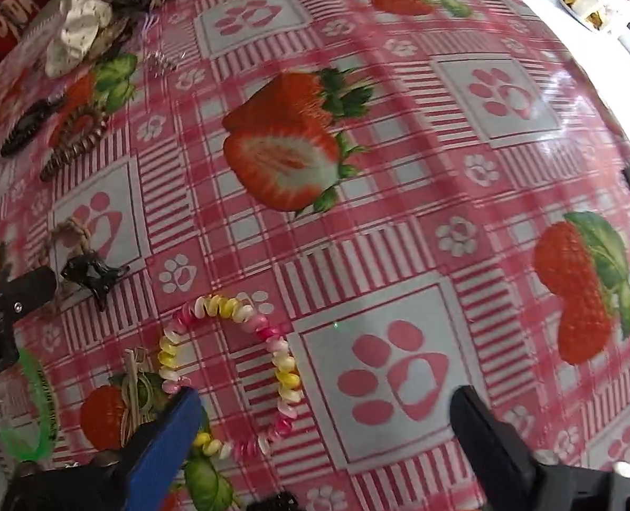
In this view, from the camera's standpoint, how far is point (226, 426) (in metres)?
0.125

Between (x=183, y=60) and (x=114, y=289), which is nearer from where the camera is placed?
(x=114, y=289)

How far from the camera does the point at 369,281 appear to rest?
0.135 meters

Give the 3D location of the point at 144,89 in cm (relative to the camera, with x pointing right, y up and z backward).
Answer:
(-11.1, 11.4, -17.3)

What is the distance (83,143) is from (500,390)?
265 mm

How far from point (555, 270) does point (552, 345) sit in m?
0.038

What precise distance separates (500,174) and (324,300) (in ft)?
0.363

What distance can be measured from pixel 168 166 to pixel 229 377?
0.366ft

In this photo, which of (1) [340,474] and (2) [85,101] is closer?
(1) [340,474]

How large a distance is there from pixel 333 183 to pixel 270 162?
3.2 cm

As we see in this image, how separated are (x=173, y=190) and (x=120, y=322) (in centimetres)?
7.1

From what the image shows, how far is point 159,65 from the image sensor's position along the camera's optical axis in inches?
7.00

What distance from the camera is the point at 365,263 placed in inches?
5.40

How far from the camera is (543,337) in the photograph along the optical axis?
124 mm

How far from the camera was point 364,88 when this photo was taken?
0.521 ft

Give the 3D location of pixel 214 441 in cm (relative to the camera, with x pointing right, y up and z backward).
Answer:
(-4.5, -8.0, -12.1)

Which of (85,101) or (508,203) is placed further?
(85,101)

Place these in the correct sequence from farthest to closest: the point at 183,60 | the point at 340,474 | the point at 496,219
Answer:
the point at 183,60 → the point at 496,219 → the point at 340,474

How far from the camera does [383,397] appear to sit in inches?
4.88

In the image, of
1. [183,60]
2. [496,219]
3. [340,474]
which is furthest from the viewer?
[183,60]

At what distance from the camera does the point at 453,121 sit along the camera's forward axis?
15.3 centimetres

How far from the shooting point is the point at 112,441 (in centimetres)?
12.5

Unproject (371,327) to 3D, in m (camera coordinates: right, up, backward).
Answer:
(0.023, -0.030, -0.131)
